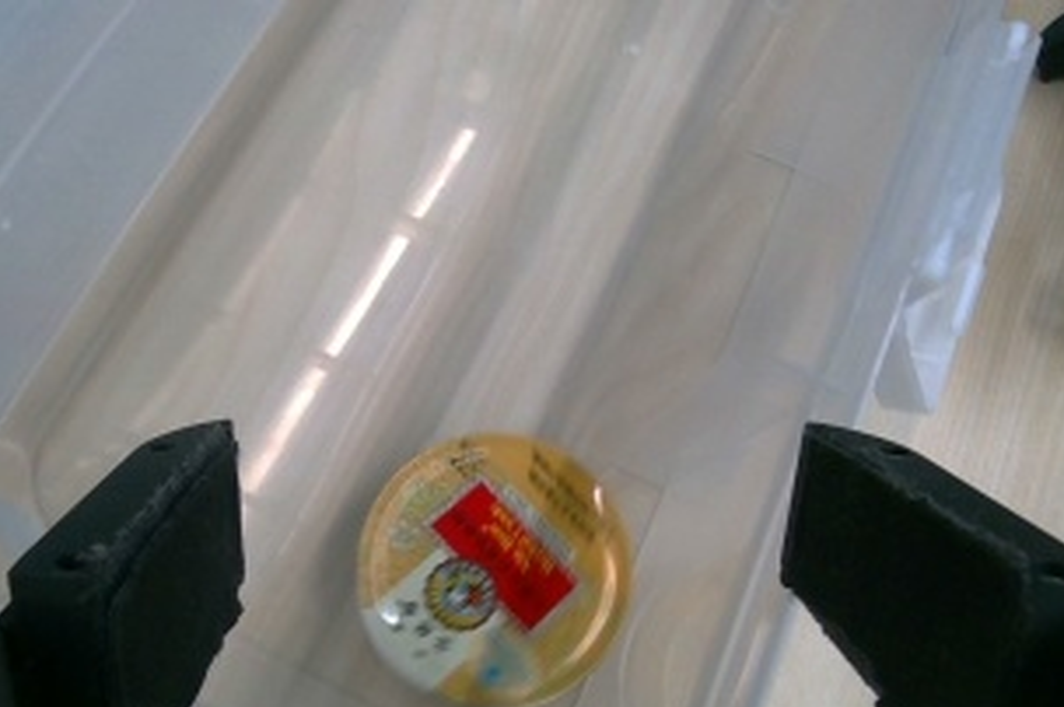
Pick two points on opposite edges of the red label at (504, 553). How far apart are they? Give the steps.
Real size ~ 3.6 cm
Endpoints: (458, 502), (552, 606)
Size in the image = sqrt((552 - 458)**2 + (606 - 502)**2) = 140 px
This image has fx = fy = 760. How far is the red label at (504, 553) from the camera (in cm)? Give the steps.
Distance = focal length * real size / size in the image = 760 * 3.6 / 140 = 19.5 cm
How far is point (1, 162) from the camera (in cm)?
25.7
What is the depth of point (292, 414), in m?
0.234
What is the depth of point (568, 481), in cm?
19.9
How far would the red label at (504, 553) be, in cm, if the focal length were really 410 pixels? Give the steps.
Distance = focal length * real size / size in the image = 410 * 3.6 / 140 = 10.5 cm
